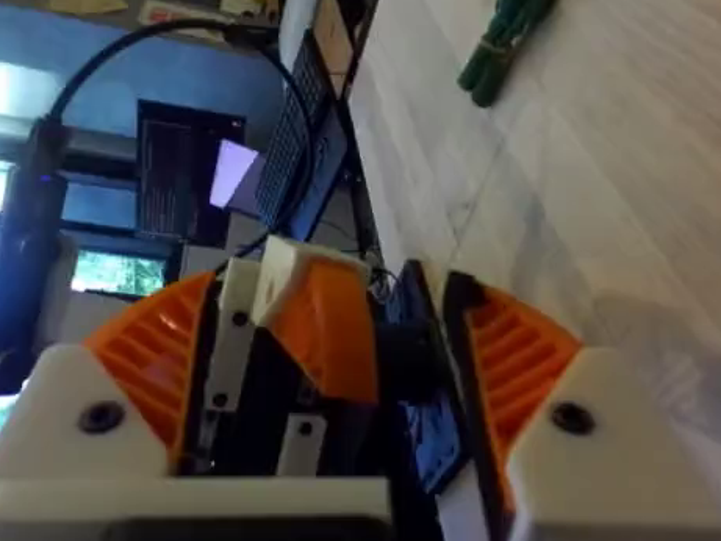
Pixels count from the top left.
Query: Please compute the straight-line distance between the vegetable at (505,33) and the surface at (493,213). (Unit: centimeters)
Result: 12.5cm
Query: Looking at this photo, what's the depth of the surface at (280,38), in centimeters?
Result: 301.9cm
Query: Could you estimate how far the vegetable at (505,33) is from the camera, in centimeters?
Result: 40.2cm
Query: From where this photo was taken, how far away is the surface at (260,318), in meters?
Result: 0.239m
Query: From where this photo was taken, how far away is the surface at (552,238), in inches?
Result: 13.8in
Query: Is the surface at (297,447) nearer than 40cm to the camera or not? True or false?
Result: True
